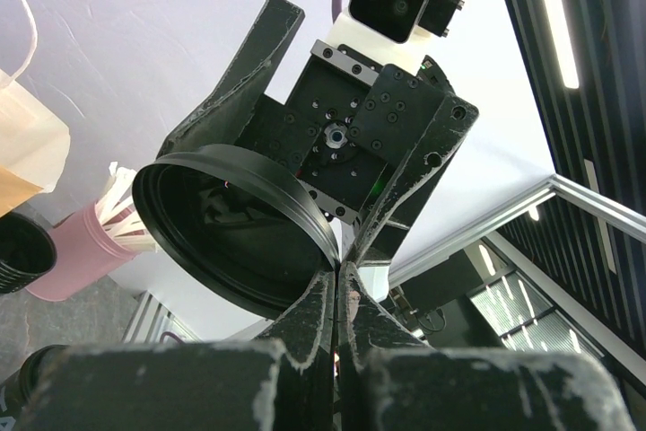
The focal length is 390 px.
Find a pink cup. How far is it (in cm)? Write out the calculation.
Pixel: (91, 255)
Endpoints: (55, 228), (89, 284)
Apparent size = √((89 − 55)² + (284 − 228)²) = 66 px
Actual size ≈ 10.1 cm
Depth = focal length × actual size ÷ apparent size = 390 × 10.1 ÷ 66 = 59.7 cm
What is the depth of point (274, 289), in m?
0.18
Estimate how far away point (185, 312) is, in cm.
89.3
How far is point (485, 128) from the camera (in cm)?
82.8
